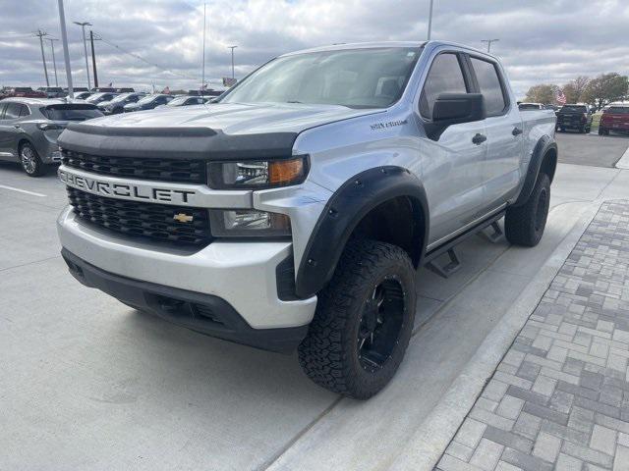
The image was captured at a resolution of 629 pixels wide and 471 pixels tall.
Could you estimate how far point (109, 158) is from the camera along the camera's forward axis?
242cm

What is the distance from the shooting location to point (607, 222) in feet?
21.7

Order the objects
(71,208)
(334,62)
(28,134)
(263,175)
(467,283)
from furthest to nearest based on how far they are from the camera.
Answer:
(28,134), (467,283), (334,62), (71,208), (263,175)

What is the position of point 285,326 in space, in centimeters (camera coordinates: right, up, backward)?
(-13, -40, -222)

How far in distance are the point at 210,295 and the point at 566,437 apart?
178cm

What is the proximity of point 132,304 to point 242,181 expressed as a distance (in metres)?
0.96

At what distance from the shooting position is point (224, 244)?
2.15 m

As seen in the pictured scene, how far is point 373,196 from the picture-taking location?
238 centimetres

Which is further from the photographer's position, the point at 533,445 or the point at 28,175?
the point at 28,175

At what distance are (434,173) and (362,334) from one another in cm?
112

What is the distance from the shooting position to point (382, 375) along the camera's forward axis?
2721 millimetres

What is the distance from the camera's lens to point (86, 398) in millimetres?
2682

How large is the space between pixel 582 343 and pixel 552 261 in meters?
1.82

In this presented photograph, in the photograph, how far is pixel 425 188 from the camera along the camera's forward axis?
300 cm

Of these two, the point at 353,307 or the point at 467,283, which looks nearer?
the point at 353,307

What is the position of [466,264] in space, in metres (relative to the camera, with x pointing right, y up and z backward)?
(1.46, -0.28, -4.91)

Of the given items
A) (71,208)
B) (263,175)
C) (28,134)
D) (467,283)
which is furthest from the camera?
(28,134)

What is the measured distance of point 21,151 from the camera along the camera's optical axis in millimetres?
10055

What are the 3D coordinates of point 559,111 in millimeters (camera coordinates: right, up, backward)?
(14225, 7212, -29594)

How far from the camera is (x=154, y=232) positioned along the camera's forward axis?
2.36 m

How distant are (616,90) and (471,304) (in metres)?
73.1

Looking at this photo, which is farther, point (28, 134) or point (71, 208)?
point (28, 134)

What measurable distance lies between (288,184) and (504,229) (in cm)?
410
